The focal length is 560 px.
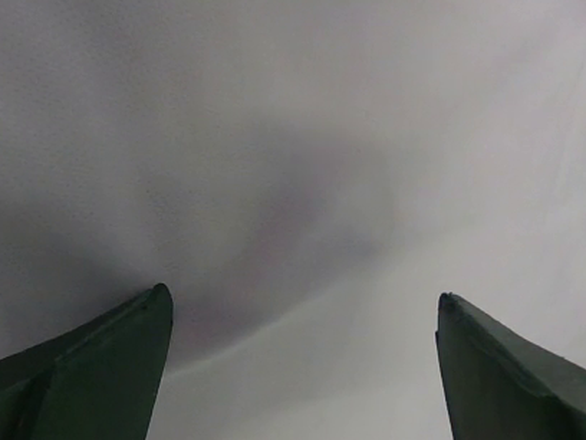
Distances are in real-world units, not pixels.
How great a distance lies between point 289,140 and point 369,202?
0.122 feet

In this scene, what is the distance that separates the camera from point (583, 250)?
0.824 ft

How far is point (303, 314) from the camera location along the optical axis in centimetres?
18.2

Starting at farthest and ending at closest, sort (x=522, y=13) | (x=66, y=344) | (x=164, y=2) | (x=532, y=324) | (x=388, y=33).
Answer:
(x=532, y=324) > (x=522, y=13) > (x=388, y=33) > (x=164, y=2) > (x=66, y=344)

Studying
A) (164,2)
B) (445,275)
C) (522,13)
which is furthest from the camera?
(445,275)

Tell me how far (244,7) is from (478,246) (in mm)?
128

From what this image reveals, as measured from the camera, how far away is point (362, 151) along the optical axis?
0.554 feet

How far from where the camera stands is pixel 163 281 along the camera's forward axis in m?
0.153

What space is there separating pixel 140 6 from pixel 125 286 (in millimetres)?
69

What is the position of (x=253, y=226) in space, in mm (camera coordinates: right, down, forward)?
(-11, 2, 160)

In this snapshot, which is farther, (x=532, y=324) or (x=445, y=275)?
(x=532, y=324)

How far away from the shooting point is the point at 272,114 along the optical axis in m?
0.149

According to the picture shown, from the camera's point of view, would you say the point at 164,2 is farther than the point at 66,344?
Yes

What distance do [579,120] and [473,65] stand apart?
6.7cm

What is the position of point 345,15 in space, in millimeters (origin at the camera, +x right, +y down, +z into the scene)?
(14, -54, 149)

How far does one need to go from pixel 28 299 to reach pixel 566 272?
221mm

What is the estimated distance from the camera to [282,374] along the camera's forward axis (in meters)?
0.187

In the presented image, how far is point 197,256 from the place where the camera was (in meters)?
0.155

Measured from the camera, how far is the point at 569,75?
0.202 meters

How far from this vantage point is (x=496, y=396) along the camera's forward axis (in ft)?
0.314

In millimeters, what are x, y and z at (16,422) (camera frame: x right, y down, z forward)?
(-39, 28, 80)

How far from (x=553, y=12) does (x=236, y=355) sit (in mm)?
154

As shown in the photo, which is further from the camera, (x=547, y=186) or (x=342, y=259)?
(x=547, y=186)
